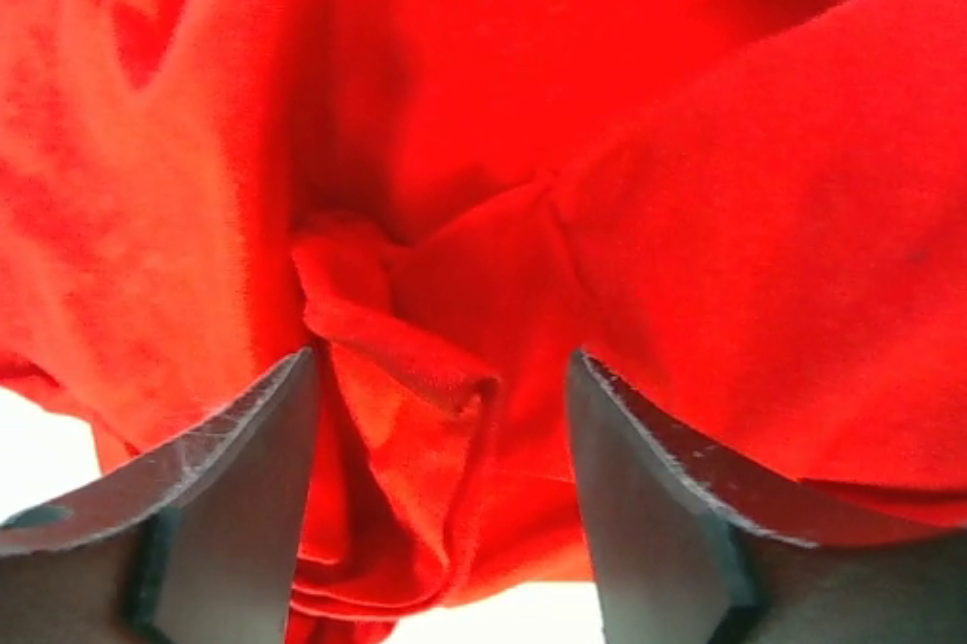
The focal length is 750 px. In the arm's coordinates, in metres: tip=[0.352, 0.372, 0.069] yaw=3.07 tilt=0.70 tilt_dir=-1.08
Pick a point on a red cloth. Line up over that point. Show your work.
Red cloth: at (450, 125)
Going straight down, the gripper lands at: (443, 370)
Offset right in the image ≈ -0.012 m
Offset up in the image ≈ 0.045 m
Image right, in the arm's axes = (cos(yaw), sin(yaw)) = (cos(3.07), sin(3.07)) = (-0.997, 0.072)
Image up, in the arm's axes = (-sin(yaw), cos(yaw)) = (-0.072, -0.997)
Move = offset right × image right + offset up × image up = -0.012 × (-0.997, 0.072) + 0.045 × (-0.072, -0.997) = (0.009, -0.046) m
Target = tip + move = (0.352, 0.372) + (0.009, -0.046) = (0.361, 0.326) m
Distance to move = √(0.009² + (-0.046)²) = 0.047 m
Already lined up (within 0.02 m)? 0.047 ≥ 0.02, so no
